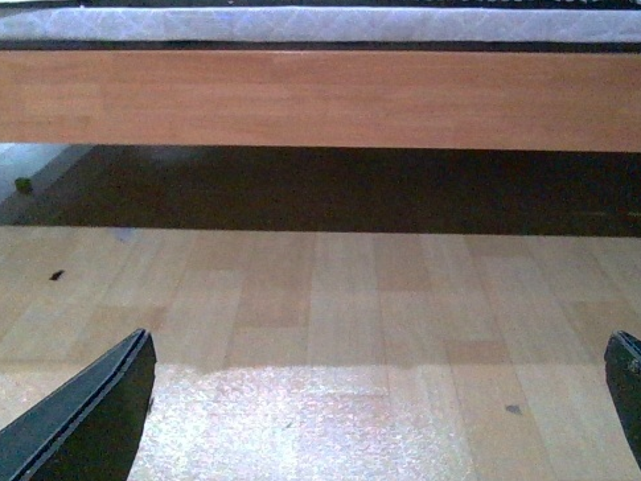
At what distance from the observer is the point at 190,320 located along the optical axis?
96.0 cm

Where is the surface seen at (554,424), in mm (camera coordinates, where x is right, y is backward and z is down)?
(338, -750, 266)

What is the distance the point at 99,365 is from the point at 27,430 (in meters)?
0.016

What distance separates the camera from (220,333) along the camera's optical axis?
934mm

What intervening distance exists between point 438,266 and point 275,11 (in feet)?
1.893

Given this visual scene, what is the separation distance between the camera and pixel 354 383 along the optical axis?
0.837 meters

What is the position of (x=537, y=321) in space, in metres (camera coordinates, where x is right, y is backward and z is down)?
(0.394, -0.945, 0.147)

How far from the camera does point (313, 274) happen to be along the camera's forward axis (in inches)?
41.89

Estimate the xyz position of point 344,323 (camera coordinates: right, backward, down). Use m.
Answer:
(0.044, -0.954, 0.149)

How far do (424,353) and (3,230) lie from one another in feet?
3.175

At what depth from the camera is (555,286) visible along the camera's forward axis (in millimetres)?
1020

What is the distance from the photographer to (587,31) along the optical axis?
0.844 metres

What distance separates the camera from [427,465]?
0.699m

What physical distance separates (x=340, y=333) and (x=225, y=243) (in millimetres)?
361

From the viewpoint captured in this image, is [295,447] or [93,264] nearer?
[295,447]

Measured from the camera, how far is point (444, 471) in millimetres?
692

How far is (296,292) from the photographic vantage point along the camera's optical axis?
1.022 m

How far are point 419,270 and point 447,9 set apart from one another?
490 millimetres

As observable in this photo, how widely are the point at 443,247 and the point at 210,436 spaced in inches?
24.67

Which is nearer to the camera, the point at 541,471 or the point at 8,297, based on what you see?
the point at 541,471

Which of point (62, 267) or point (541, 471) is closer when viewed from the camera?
point (541, 471)
